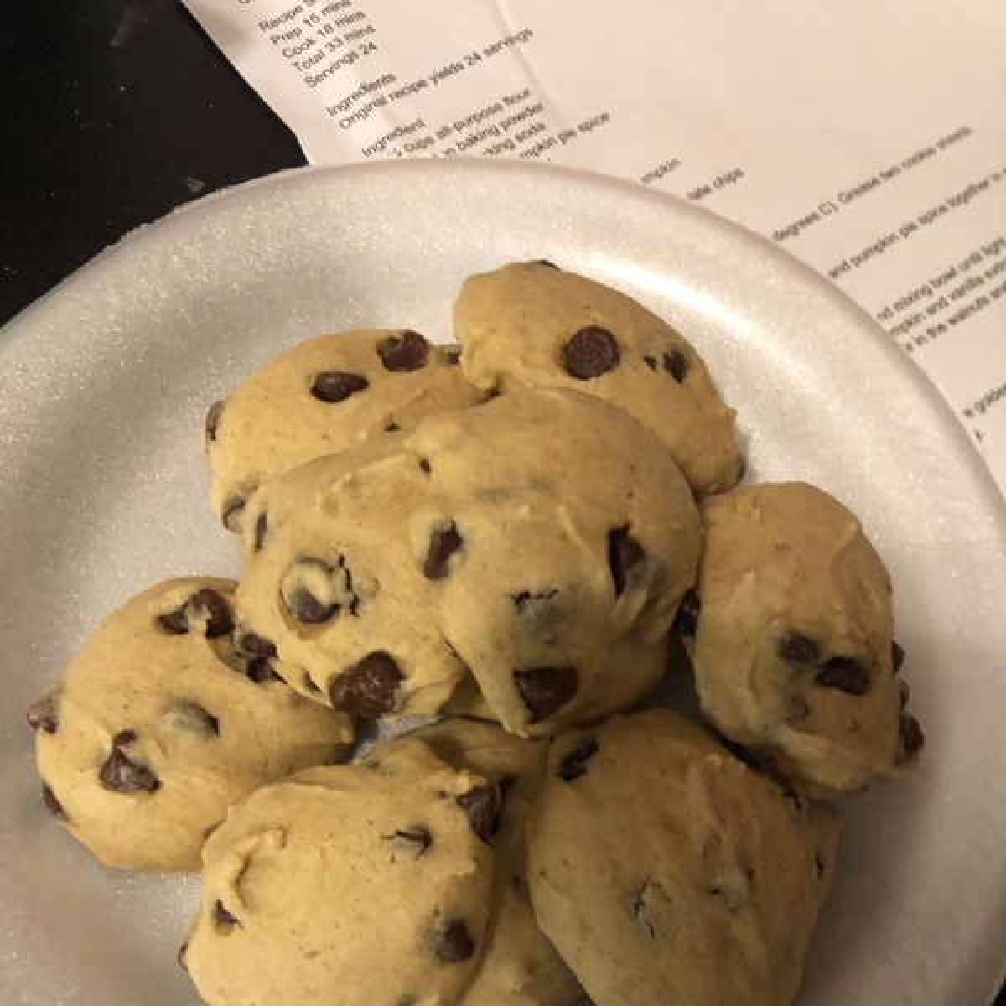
Operator: From end to end, how long is the chocolate chip @ (200, 614)?
Robot: 0.5 inches
Operator: Quick one: is the cookie dough ball @ (550, 544) under 3.3 inches wide?
(1) No (2) Yes
Robot: 2
Operator: gripper aperture needed for the chocolate chip @ (200, 614)?
Robot: 0.4 inches
Operator: How far away does the chocolate chip @ (200, 614) sit from the point where this was shot?
(1) 15.6 inches (2) 10.6 inches
Robot: 2
Operator: what's the real distance the chocolate chip @ (200, 614) to the cookie dough ball @ (550, 544)
(1) 6.3 inches (2) 3.0 inches
Robot: 2
